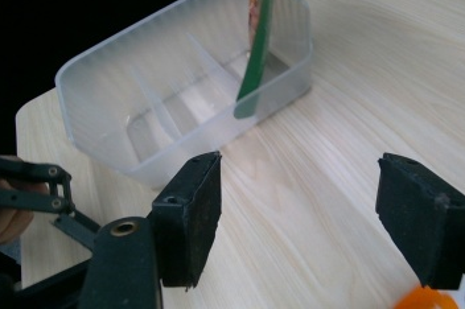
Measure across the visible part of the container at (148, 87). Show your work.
Actual size ~ 16.3 cm
Opposite edges: (155, 13), (226, 142)
Apparent size = sqrt((226 - 155)**2 + (142 - 13)**2) = 147 px
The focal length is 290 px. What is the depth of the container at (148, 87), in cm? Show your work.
Distance from the camera = focal length * actual size / apparent size = 290 * 16.3 / 147 = 32.2 cm
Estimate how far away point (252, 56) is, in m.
0.25
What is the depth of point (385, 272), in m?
0.21
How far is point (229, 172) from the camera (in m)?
0.29
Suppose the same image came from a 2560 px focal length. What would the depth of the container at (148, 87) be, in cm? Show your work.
Distance from the camera = focal length * actual size / apparent size = 2560 * 16.3 / 147 = 283.9 cm
